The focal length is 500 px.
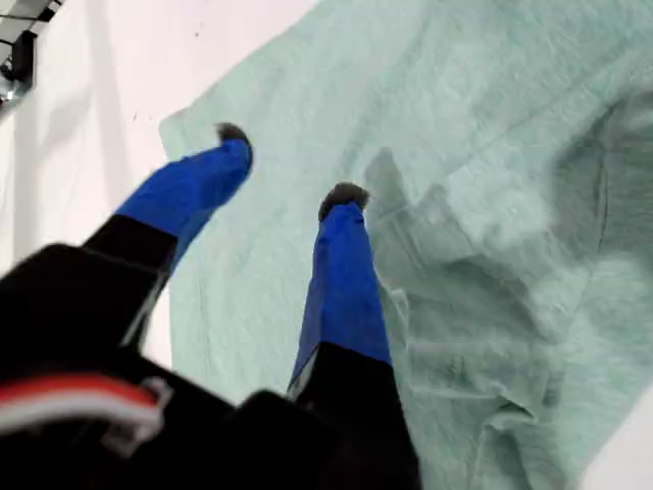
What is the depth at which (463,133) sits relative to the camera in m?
0.288

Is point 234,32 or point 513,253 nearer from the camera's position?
point 513,253

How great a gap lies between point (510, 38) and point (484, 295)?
14.5 cm

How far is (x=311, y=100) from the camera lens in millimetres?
381

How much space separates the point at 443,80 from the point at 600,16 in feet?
0.284

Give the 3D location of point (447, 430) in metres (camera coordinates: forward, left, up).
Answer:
(0.252, -0.062, -0.093)

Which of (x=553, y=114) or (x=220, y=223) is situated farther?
(x=220, y=223)

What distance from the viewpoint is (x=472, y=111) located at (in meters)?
0.288

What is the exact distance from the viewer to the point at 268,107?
41.2cm

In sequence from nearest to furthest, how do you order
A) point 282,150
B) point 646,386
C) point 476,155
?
point 646,386 < point 476,155 < point 282,150

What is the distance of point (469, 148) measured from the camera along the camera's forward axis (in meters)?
0.283

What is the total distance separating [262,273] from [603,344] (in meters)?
0.234

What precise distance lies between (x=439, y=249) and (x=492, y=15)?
5.51 inches

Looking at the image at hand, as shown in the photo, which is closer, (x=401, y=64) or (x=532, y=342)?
(x=532, y=342)

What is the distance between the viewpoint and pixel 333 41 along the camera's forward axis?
37.9 cm

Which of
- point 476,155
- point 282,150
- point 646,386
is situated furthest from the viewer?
point 282,150

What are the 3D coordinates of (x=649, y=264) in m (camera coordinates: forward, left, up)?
(0.213, -0.137, -0.008)

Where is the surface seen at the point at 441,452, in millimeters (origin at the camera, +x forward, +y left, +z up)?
(251, -59, -104)

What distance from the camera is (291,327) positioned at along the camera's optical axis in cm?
35.2

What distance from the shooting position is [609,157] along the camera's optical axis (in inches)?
9.09

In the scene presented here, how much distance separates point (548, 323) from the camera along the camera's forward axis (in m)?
0.232

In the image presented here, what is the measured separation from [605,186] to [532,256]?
45mm

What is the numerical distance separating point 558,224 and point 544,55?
0.093 metres
